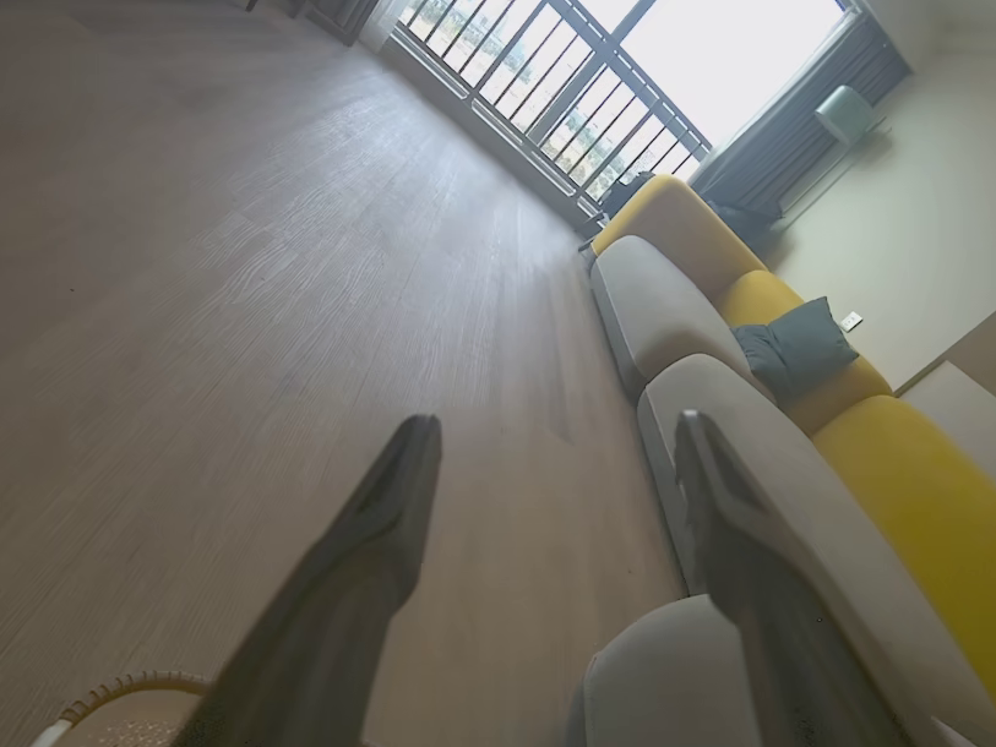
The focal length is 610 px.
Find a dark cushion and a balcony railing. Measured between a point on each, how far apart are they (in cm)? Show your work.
Dark cushion: pixel (799, 350), depth ≈ 203.2 cm
Balcony railing: pixel (510, 38), depth ≈ 309.7 cm
Offset in the image plane ≈ 196.1 cm
Depth offset = 309.7 - 203.2 = 106.5 cm
Distance = √(offset in the image plane² + depth offset²) = √(196.1² + 106.5²) = 223.2 cm
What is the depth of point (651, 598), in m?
1.205
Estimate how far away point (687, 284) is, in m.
2.342
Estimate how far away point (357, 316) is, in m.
1.164
